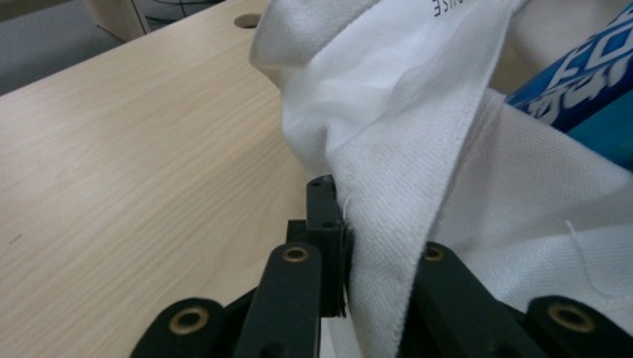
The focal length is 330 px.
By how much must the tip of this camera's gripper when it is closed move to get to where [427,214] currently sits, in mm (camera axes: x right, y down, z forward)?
(17, 1, -37)

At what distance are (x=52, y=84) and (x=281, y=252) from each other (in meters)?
0.44

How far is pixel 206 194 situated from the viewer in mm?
274

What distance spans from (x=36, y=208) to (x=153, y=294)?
135 mm

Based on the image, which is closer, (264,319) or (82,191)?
(264,319)

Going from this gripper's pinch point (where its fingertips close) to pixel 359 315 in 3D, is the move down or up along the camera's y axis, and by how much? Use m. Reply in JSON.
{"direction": "down", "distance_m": 0.026}

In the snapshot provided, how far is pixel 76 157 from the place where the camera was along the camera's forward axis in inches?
11.72

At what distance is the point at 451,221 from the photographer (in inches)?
7.00

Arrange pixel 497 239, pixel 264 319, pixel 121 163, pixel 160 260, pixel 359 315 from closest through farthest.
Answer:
pixel 264 319, pixel 359 315, pixel 497 239, pixel 160 260, pixel 121 163

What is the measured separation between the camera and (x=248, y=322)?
53 mm

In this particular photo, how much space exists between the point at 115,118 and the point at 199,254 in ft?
0.64

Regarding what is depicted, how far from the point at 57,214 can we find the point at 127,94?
160 millimetres

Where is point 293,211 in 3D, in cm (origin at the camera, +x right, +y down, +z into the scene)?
(-1.9, 2.6, 26.5)

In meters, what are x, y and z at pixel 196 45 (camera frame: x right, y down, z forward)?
(-0.162, -0.180, 0.433)

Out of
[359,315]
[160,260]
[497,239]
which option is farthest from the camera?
[160,260]

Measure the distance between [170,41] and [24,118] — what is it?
196 mm

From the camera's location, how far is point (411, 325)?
0.225ft

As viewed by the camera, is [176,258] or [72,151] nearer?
[176,258]

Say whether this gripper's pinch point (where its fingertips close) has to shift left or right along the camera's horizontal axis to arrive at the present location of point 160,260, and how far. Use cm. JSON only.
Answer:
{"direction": "left", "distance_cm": 12.4}

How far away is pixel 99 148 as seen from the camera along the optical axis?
0.31 metres

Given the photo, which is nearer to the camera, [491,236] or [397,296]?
[397,296]

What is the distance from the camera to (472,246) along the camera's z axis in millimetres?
174

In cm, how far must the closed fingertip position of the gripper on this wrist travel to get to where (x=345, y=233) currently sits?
3.0

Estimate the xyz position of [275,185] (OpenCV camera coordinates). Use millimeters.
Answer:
(-36, 6, 282)

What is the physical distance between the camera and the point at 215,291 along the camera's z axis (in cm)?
22.2

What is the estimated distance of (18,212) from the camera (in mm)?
258

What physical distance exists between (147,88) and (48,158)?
4.86 inches
